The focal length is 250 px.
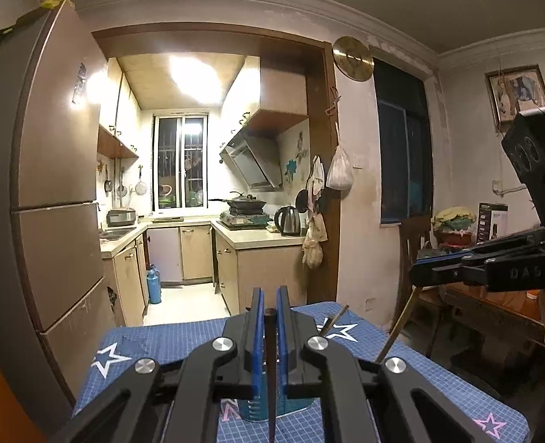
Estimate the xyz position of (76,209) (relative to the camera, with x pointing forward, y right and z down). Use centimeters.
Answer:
(72.4, -73.1, -5.6)

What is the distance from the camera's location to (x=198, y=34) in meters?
1.11

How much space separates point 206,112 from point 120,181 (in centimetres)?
149.6

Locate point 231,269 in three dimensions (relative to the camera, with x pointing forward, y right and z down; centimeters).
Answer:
(178.7, -29.8, 34.8)

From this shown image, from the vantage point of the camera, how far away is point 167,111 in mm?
3017

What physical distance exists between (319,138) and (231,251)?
970 mm

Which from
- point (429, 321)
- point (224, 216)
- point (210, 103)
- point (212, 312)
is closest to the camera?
point (429, 321)

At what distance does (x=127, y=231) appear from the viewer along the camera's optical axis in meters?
2.18

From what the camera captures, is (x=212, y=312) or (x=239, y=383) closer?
(x=239, y=383)

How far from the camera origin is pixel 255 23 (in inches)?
46.25

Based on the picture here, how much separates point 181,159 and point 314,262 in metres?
2.56

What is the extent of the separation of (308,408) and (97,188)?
2824 millimetres

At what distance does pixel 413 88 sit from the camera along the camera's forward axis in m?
1.79

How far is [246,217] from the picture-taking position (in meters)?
2.14

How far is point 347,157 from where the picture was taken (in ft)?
4.63

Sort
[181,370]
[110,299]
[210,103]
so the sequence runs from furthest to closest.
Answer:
[210,103]
[110,299]
[181,370]

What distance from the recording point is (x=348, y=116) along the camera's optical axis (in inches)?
56.52

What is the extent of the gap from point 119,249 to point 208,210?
194.5cm

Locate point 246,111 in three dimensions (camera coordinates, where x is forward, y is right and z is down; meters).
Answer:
(1.803, -0.197, -0.848)

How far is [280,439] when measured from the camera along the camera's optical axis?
0.930 ft

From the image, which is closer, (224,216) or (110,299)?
(110,299)

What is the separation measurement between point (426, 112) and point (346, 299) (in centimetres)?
184.5

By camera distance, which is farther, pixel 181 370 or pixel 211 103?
pixel 211 103
